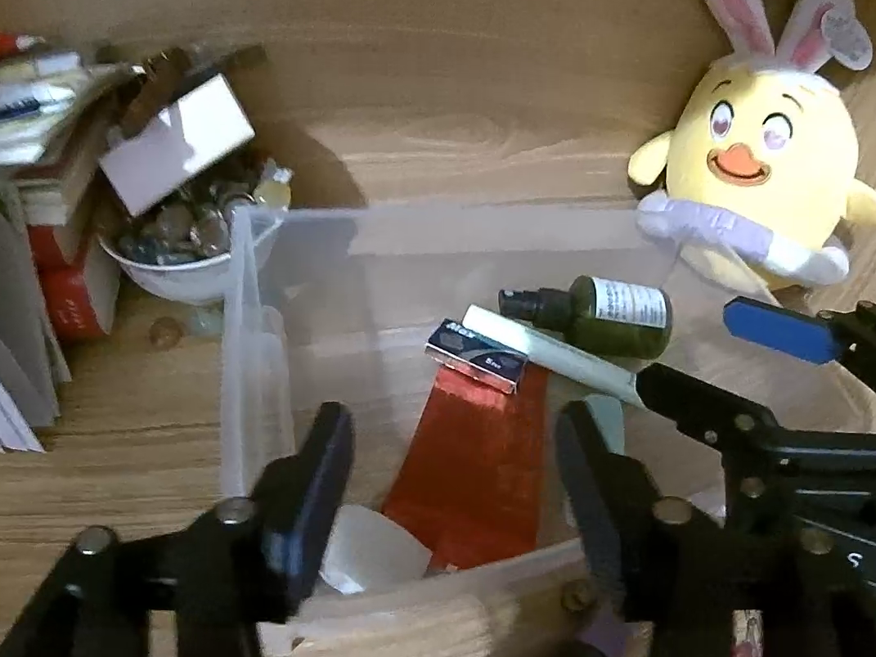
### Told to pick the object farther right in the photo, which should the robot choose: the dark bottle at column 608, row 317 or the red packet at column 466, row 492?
the dark bottle

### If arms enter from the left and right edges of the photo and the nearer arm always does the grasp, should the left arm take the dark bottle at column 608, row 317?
no

